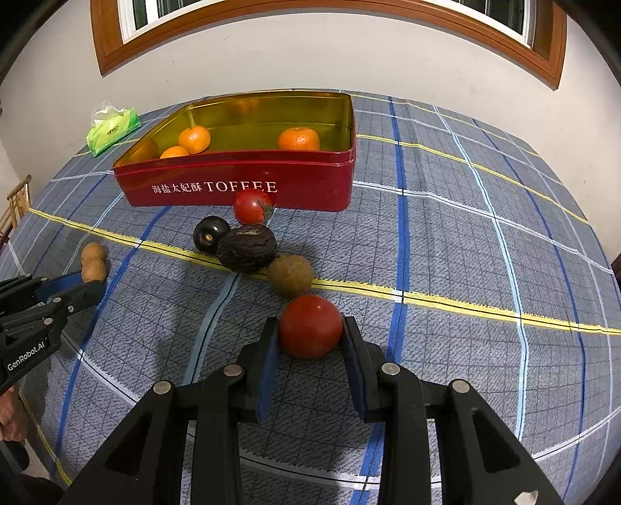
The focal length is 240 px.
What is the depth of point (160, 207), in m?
0.20
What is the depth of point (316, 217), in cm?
18.1
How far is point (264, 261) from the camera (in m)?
0.14
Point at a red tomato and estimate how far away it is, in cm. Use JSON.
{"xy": [311, 323], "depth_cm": 10.6}
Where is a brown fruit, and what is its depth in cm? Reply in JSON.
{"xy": [290, 272], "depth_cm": 12.9}
